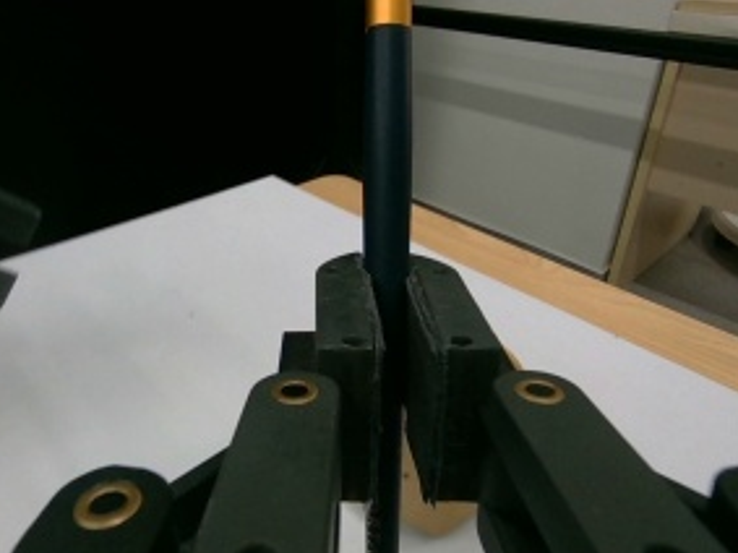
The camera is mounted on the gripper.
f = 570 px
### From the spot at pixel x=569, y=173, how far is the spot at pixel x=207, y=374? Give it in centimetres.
About 131.4 centimetres apart.

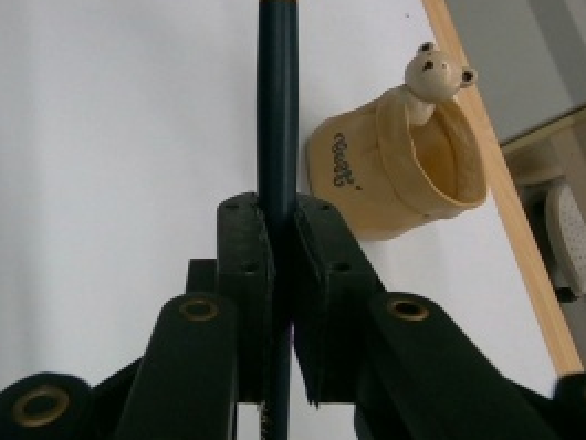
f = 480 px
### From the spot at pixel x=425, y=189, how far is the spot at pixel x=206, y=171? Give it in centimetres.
About 11.2 centimetres apart.

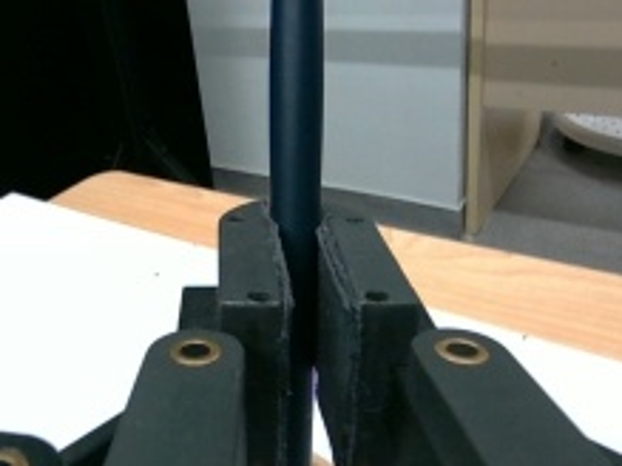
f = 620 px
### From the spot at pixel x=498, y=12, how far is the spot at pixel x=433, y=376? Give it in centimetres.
About 129.8 centimetres apart.

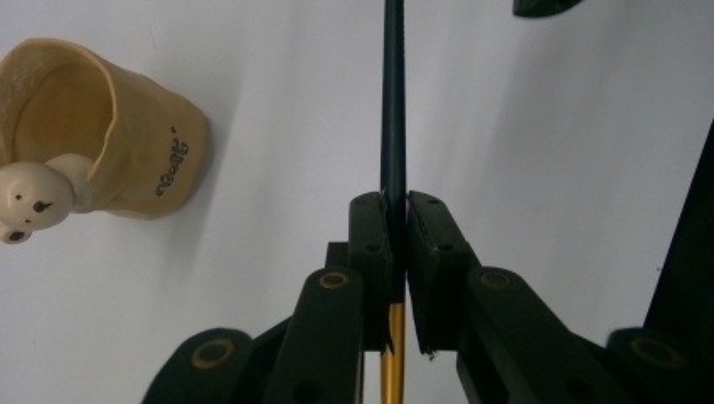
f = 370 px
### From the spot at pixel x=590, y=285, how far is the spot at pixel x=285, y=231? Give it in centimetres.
About 18.2 centimetres apart.

